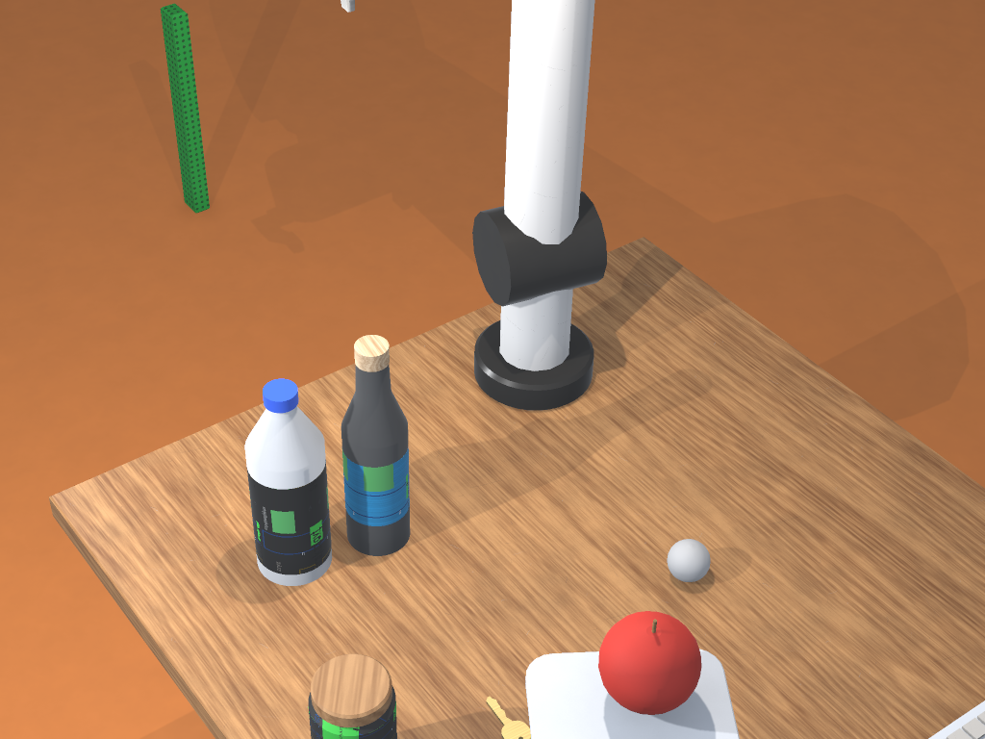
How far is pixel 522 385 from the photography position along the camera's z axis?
164.7 centimetres

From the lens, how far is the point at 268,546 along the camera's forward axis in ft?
4.755

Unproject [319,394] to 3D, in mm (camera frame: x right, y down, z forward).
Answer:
(-181, 27, 1681)

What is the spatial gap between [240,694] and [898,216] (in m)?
2.054

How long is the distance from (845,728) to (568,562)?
295 millimetres

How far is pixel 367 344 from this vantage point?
54.44 inches

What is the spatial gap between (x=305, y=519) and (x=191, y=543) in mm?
151

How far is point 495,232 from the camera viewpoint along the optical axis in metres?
1.559

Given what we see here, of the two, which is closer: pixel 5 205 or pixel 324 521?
pixel 324 521

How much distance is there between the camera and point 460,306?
2.841 m

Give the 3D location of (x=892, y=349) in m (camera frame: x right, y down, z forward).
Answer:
(0.690, -0.034, 2.773)

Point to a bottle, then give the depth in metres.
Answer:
(289, 490), 1.398 metres

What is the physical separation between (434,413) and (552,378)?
12.8 cm

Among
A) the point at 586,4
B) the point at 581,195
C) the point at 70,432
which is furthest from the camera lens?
the point at 70,432

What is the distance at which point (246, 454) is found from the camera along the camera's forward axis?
139.9cm

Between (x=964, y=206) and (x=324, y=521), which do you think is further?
(x=964, y=206)

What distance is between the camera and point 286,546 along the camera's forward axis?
4.733 feet

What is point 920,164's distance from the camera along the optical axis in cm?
322.4
